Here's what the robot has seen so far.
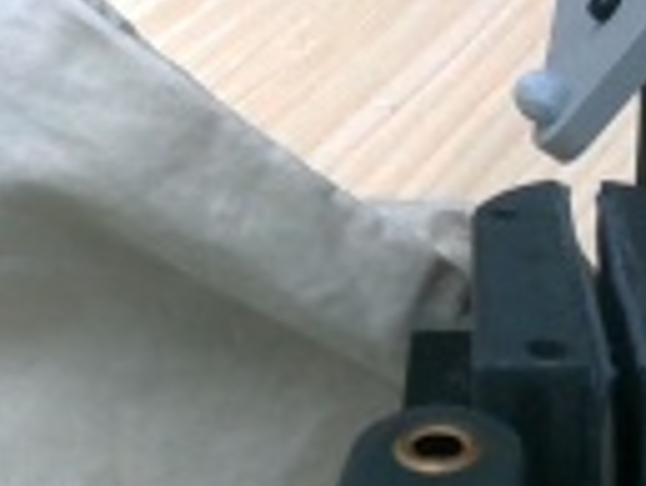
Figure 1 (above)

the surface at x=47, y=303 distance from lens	11.3 cm
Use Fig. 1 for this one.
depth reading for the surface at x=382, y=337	10.9 cm
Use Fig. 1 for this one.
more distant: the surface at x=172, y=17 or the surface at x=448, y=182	the surface at x=172, y=17
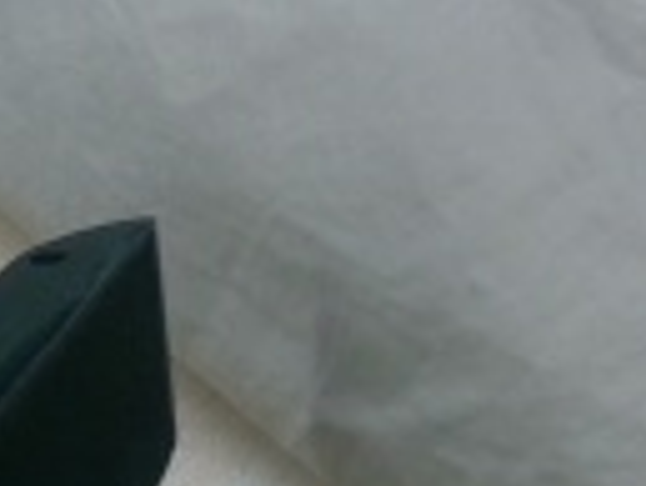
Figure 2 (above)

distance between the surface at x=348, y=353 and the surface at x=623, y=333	3.4 cm
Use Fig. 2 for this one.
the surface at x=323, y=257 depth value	14.1 cm
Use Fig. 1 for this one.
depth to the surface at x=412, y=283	10.8 cm
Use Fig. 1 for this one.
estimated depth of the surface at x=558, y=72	12.2 cm
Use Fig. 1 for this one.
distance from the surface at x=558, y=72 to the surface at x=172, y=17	28.3 cm
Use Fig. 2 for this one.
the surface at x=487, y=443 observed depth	12.8 cm
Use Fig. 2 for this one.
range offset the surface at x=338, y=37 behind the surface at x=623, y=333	2.0 cm
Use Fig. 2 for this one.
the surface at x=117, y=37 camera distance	15.5 cm
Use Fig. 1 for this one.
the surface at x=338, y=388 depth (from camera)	12.7 cm
